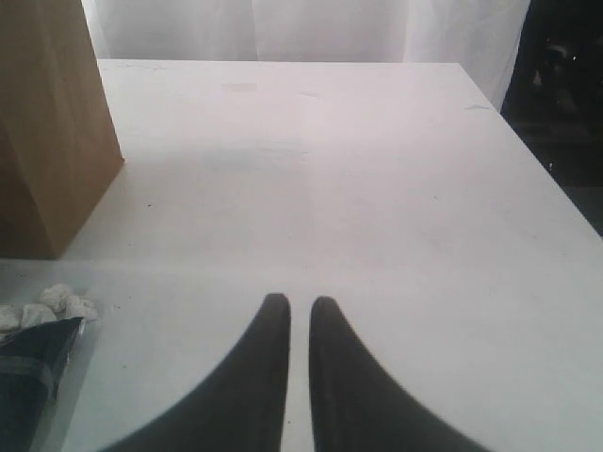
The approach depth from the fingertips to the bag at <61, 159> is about 247 mm.
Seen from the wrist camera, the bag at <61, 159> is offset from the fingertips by 178 mm left.
